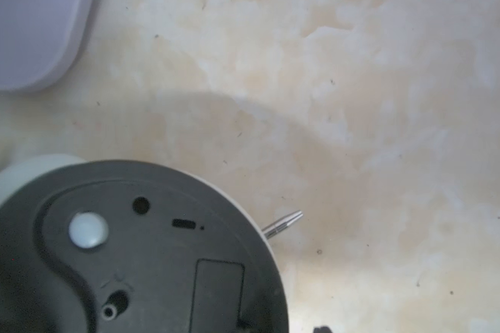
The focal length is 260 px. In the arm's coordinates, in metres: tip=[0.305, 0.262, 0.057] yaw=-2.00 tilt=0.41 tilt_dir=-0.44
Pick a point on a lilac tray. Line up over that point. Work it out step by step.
Lilac tray: pixel (3, 2)
Going straight down, the gripper lands at: (281, 331)
Offset right in the picture ≈ -0.139 m
Offset up in the picture ≈ 0.132 m
Picture right, in the arm's axes = (cos(yaw), sin(yaw)) = (cos(-2.00), sin(-2.00)) = (-0.416, -0.909)
Picture up, in the arm's axes = (-sin(yaw), cos(yaw)) = (0.909, -0.416)
Move = offset right × picture right + offset up × picture up = -0.139 × (-0.416, -0.909) + 0.132 × (0.909, -0.416) = (0.178, 0.071) m
New position = tip + move = (0.305, 0.262) + (0.178, 0.071) = (0.483, 0.333) m
Length of the move = √(0.178² + 0.071²) = 0.192 m
Lined up already (within 0.02 m)? 0.192 ≥ 0.02, so no
